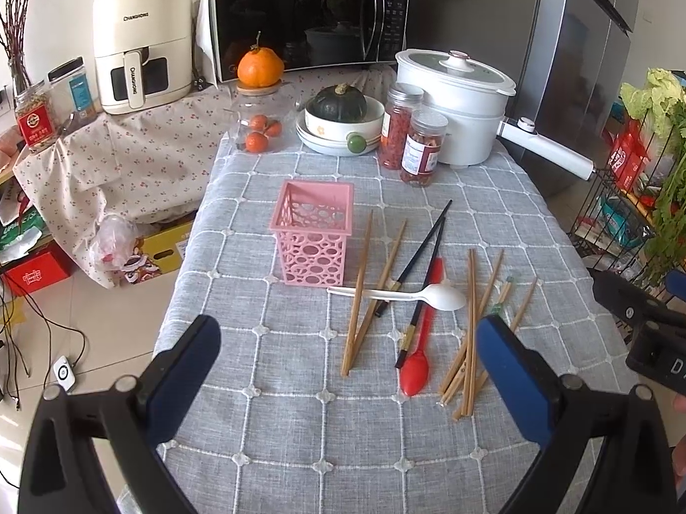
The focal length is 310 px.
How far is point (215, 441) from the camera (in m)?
0.21
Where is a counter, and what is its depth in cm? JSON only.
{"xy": [311, 441], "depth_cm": 22.1}
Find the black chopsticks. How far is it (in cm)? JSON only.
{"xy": [414, 259], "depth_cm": 38.0}
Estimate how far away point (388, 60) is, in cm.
66.6
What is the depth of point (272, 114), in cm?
51.8
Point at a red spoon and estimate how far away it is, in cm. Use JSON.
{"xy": [423, 342], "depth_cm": 30.1}
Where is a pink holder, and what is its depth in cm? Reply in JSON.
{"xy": [314, 238], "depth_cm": 29.1}
